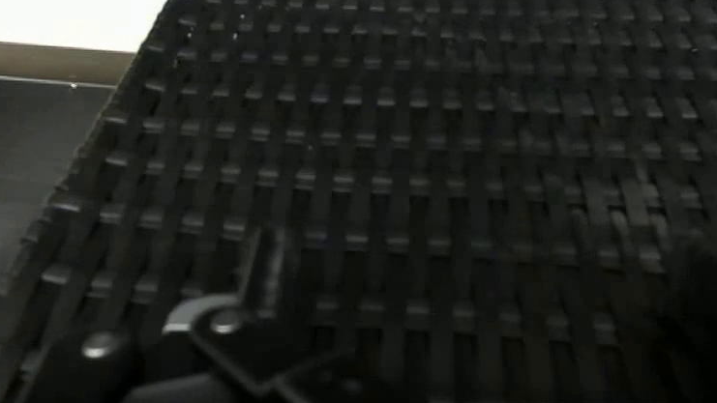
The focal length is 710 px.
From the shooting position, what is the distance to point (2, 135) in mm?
394

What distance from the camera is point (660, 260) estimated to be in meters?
0.176

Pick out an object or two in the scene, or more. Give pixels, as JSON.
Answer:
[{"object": "woven wall", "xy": [463, 84]}]

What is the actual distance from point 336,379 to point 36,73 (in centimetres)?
33.6

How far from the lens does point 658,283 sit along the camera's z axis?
17.1 cm

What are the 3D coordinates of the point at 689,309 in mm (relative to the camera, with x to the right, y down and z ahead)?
(71, 23, 155)

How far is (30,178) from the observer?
415 millimetres

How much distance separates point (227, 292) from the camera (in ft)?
0.538

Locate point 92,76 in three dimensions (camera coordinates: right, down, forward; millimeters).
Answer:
(-141, -66, 372)

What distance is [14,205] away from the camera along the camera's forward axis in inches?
16.96

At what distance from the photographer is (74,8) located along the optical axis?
0.391 meters

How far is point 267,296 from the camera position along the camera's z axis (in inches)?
5.03
